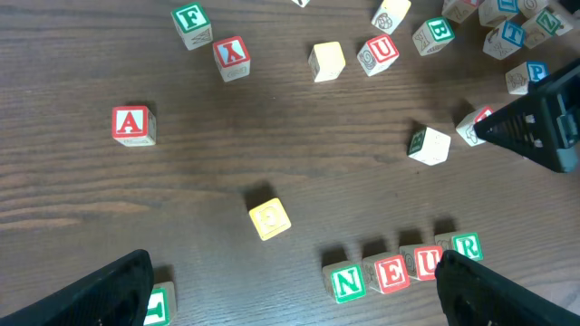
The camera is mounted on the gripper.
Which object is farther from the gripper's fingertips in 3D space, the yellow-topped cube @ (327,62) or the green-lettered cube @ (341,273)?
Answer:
The yellow-topped cube.
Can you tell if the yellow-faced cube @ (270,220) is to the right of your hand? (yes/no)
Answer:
No.
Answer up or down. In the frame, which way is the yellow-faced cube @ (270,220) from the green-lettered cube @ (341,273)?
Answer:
Up.
